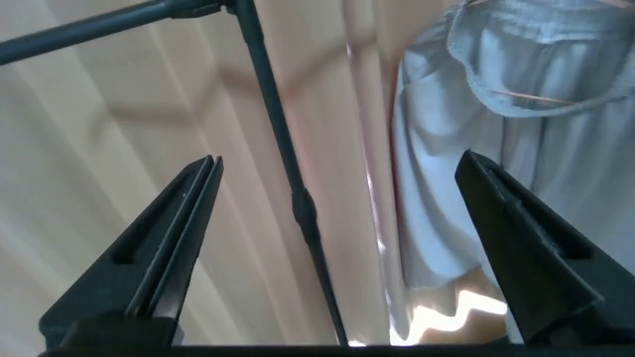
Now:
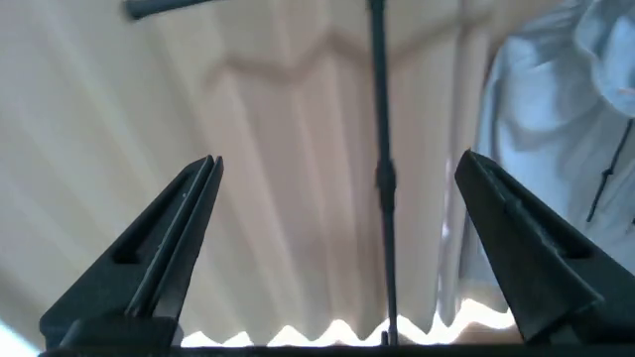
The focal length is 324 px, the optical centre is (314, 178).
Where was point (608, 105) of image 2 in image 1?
[487, 107]
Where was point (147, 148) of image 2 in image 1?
[27, 221]
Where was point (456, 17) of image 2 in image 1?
[344, 39]
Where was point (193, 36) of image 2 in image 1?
[64, 87]
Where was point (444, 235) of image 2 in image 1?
[381, 249]
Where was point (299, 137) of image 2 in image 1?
hidden
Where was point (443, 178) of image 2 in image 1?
[367, 195]
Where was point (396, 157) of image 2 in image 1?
[318, 181]
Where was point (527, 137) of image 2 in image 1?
[435, 142]
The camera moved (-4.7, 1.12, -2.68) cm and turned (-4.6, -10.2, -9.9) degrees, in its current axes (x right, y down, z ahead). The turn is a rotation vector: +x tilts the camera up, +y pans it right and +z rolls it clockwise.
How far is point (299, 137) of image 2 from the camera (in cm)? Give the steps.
Match in image 1: hidden, so can't triangulate
Depth by eye ~ 68.6 cm
